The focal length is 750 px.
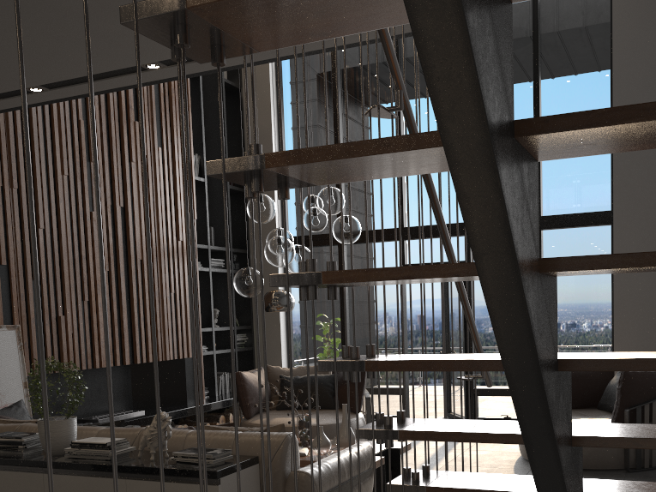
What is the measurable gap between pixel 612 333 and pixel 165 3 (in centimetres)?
810

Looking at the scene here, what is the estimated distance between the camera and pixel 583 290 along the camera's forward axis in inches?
346

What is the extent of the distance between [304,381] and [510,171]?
7101 mm

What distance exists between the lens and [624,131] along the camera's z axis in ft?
4.28

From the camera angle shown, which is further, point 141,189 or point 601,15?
point 601,15

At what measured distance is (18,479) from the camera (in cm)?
414

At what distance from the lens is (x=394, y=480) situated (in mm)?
2427

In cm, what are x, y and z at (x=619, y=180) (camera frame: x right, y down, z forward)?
(323, -72, 846)

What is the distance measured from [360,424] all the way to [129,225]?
10.3 ft

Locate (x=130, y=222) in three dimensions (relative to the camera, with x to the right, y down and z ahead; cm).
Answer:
(-203, -22, 797)

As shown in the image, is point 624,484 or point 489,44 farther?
point 624,484

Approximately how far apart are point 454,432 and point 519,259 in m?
0.88

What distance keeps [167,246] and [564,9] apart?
5.29 meters

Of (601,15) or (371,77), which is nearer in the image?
(601,15)

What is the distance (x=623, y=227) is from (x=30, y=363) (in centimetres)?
629

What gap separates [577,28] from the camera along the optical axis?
9.07m

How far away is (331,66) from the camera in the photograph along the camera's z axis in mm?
10267

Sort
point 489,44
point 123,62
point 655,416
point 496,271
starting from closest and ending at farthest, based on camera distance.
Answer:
point 489,44
point 496,271
point 123,62
point 655,416

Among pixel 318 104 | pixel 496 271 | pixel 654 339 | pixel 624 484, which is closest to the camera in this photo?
pixel 496 271

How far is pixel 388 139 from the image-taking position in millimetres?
1427

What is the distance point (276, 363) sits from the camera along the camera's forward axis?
33.3ft

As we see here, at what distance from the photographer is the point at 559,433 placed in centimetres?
172

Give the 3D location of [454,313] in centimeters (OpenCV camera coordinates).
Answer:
(166, 88, 983)
